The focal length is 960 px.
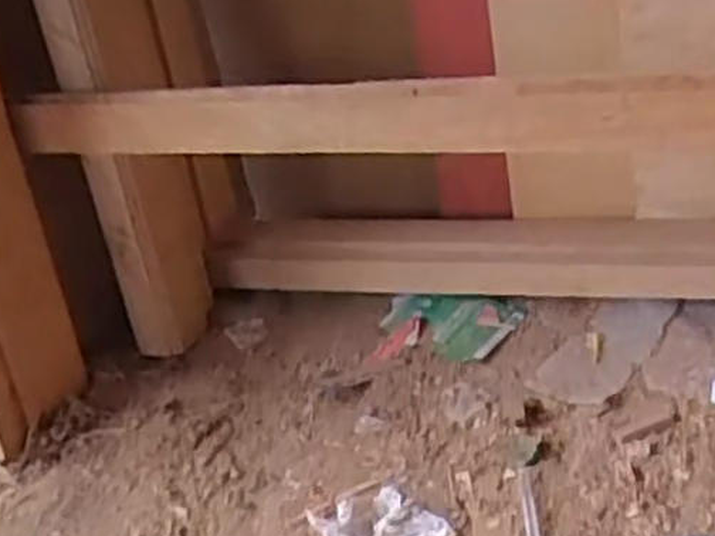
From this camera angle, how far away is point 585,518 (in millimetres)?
851

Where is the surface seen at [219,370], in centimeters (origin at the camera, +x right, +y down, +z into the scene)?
(-15.6, 11.8, 114.2)

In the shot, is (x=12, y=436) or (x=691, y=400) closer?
(x=691, y=400)

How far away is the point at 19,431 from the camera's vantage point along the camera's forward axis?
106.0 centimetres

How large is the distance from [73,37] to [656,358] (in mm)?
685

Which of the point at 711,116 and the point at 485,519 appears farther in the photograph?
the point at 485,519

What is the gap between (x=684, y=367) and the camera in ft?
3.23

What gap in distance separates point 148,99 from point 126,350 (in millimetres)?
329

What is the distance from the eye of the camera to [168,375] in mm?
1139

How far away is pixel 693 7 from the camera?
1.02 meters

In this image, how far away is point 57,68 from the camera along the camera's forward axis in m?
1.02

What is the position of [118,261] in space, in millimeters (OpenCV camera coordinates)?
(-266, -8, 1140)

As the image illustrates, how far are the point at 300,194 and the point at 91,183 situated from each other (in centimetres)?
27.8

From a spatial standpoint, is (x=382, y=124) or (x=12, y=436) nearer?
(x=382, y=124)

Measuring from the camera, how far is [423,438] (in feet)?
3.25

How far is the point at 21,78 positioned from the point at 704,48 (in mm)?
731

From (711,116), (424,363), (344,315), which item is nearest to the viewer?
(711,116)

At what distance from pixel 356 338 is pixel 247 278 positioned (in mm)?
163

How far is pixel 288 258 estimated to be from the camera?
3.922ft

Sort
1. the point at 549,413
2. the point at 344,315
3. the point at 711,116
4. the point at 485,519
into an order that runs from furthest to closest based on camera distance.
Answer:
the point at 344,315
the point at 549,413
the point at 485,519
the point at 711,116

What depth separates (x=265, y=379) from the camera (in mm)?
1125

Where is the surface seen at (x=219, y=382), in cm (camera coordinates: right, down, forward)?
(-15.3, 12.9, 112.3)

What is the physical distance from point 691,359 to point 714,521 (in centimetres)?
22.2
